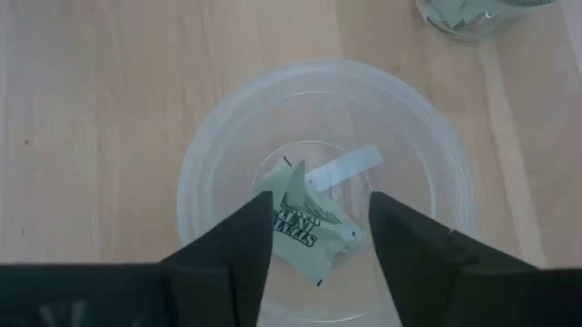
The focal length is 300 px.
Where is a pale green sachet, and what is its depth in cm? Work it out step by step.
Pixel: (316, 231)
Endpoints: (263, 176), (333, 259)
Apparent size = √((333 − 263)² + (259 − 176)²) = 109 px
True size ≈ 5.5 cm
Distance = focal length × true size ÷ apparent size = 300 × 5.5 ÷ 109 = 15.1 cm
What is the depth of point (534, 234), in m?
0.161
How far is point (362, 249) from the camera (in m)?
0.152
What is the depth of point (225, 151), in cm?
11.6
